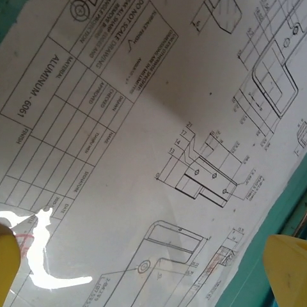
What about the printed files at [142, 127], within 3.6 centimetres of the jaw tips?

no

